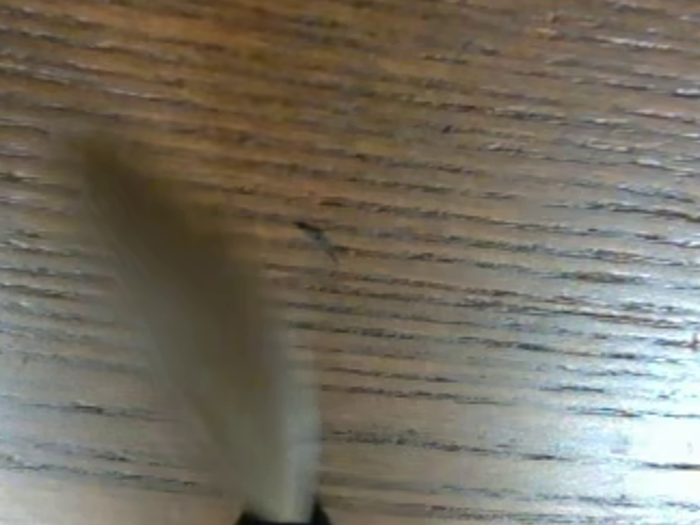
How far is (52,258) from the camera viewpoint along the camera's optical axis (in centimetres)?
7.3

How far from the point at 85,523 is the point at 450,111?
71 mm

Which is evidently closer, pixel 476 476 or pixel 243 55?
pixel 243 55

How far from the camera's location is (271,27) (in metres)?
0.065

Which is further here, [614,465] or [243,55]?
[614,465]

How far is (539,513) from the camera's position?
0.314ft

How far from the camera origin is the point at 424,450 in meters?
0.089

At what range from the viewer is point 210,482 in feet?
0.293

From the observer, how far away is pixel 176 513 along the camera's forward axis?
92mm

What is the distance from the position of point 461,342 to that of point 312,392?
0.018 meters

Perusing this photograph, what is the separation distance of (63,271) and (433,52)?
4.4 centimetres

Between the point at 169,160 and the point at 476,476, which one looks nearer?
the point at 169,160

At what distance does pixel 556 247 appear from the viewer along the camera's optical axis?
78 mm

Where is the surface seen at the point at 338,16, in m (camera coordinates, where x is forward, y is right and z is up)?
(0.065, -0.001, 0.022)

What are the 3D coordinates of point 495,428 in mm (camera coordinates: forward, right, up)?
(88, 18, -21)

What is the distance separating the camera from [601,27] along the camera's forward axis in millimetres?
67

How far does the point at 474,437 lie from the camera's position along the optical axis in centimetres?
8.9

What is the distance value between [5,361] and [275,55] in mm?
47

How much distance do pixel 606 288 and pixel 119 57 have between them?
0.057 m

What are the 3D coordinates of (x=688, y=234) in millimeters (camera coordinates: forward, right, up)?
(78, 36, 3)

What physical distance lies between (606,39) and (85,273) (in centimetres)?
5.7
